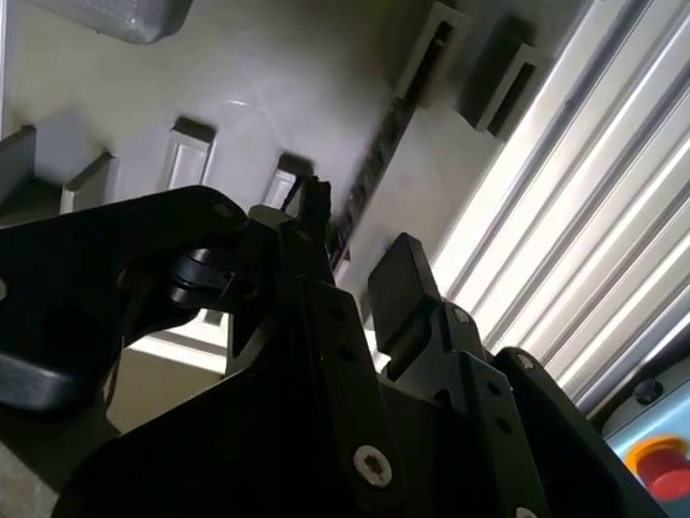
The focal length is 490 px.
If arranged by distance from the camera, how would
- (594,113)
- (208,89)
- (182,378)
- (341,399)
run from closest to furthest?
(341,399), (208,89), (594,113), (182,378)

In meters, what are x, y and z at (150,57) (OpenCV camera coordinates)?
(-0.079, -0.082, 0.193)

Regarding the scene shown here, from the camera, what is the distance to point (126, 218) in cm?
8.9

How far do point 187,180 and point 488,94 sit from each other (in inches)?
5.23

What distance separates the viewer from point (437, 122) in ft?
0.700

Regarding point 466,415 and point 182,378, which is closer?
point 466,415

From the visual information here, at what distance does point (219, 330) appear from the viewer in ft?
0.926

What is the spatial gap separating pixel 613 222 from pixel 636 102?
0.062 metres

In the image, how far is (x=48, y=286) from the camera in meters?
0.069

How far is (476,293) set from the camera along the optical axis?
275 millimetres

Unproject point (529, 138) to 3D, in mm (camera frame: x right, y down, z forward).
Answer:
(86, -56, 227)

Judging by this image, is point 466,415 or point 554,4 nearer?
point 466,415

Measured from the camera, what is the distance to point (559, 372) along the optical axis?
31.0 centimetres

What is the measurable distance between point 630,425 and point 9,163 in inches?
13.70

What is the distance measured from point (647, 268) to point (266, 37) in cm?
23.3

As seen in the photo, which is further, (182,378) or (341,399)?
(182,378)

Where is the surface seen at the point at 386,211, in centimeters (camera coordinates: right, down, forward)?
(2.0, -2.3, 23.5)

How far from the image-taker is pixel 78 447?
0.060 m

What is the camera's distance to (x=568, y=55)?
8.16 inches

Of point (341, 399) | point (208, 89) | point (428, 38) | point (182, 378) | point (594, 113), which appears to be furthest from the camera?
point (182, 378)

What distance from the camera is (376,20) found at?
0.625 ft

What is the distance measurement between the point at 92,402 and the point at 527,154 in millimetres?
216

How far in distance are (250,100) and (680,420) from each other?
0.289m
